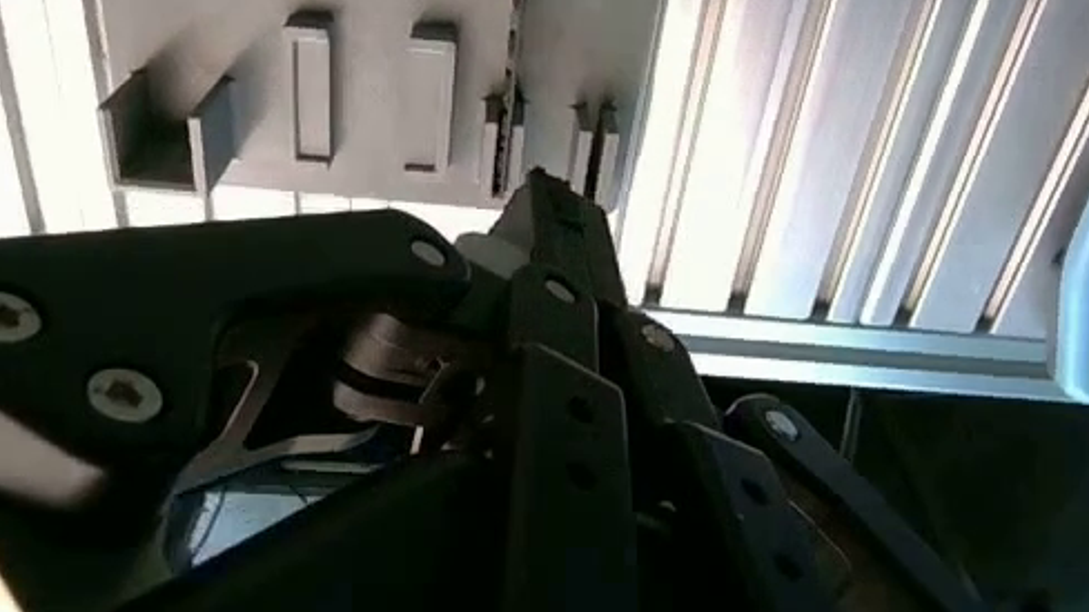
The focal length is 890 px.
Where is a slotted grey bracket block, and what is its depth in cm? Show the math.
Position in the image: (161, 152)
Opposite edges: (102, 128), (235, 136)
Apparent size = √((235 − 102)² + (136 − 128)²) = 133 px
Actual size ≈ 5.0 cm
Depth = focal length × actual size / apparent size = 890 × 5.0 / 133 = 33.5 cm
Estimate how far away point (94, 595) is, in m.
0.070
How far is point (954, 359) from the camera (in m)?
0.423
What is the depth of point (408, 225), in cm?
11.9
